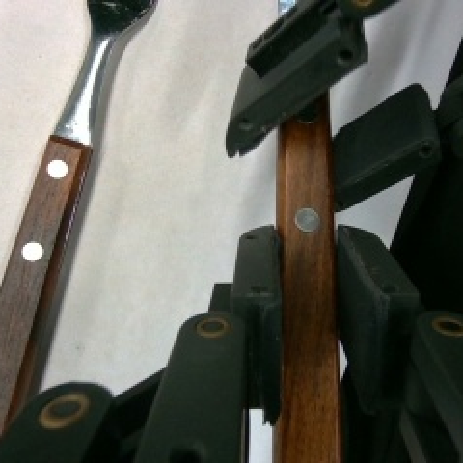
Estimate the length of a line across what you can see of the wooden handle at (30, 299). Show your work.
Physical size ≈ 1.4 cm
Opposite edges: (1, 290), (48, 306)
Apparent size = √((48 − 1)² + (306 − 290)²) = 50 px
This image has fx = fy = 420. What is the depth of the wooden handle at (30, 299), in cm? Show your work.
Distance from the camera = focal length × physical size ÷ apparent size = 420 × 1.4 ÷ 50 = 11.8 cm
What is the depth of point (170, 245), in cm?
14.4
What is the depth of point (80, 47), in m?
0.14
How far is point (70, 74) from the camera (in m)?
0.14
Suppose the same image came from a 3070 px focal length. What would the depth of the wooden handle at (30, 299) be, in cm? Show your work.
Distance from the camera = focal length × physical size ÷ apparent size = 3070 × 1.4 ÷ 50 = 86.0 cm
